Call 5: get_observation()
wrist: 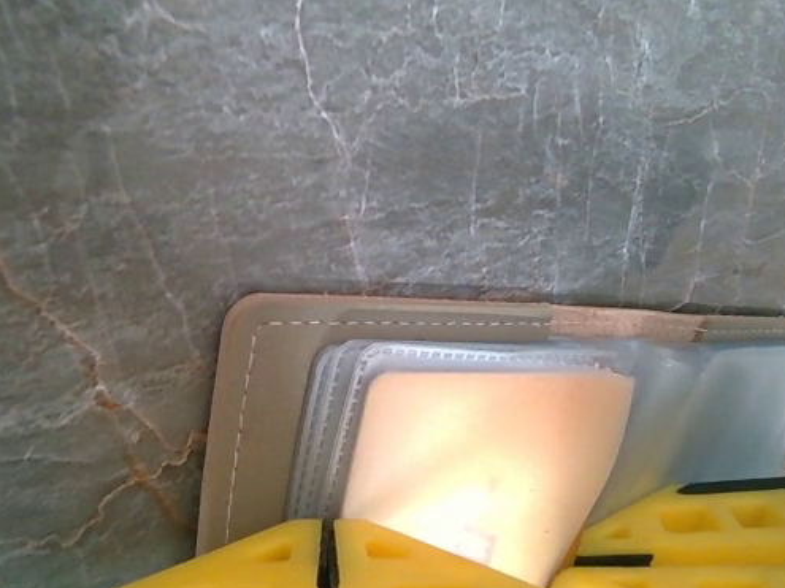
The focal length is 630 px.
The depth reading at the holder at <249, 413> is 86 millimeters.
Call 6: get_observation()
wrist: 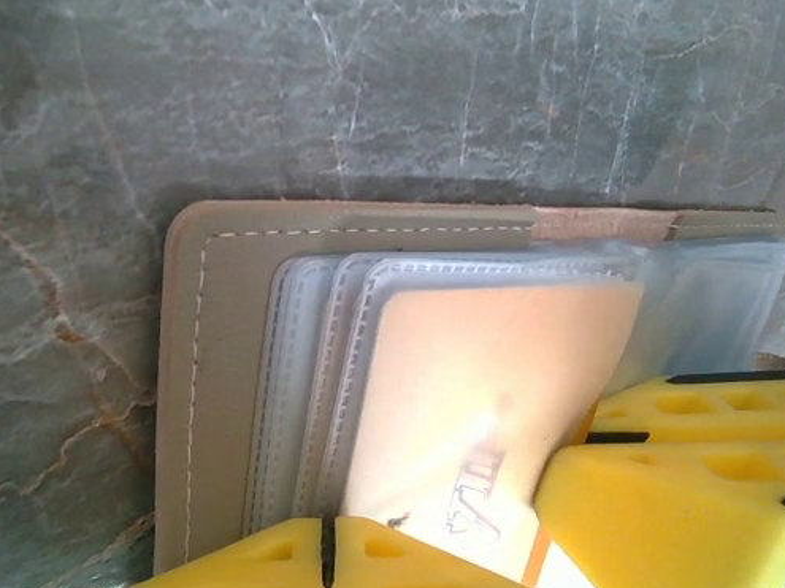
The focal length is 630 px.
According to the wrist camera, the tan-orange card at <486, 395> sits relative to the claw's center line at 18 millimeters up.
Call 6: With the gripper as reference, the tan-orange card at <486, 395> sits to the right.
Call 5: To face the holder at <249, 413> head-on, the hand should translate 11 millimeters left and 23 millimeters up.
